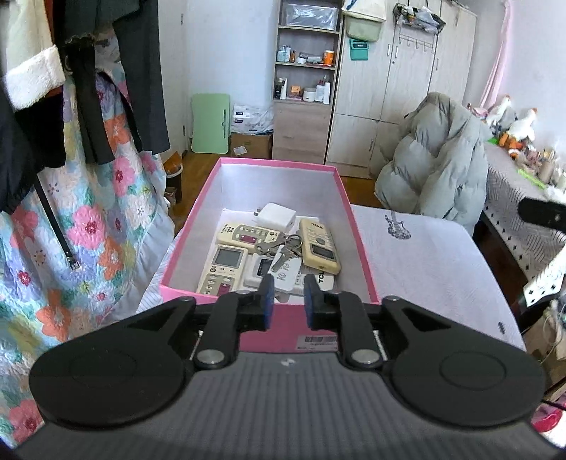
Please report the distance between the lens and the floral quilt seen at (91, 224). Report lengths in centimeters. 68.8 centimeters
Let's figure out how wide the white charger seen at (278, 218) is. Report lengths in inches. 2.4 inches
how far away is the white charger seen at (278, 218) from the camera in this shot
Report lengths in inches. 17.9 inches
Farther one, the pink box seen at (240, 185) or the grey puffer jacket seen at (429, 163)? The grey puffer jacket
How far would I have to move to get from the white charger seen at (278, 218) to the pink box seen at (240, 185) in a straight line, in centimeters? 9.3 centimeters
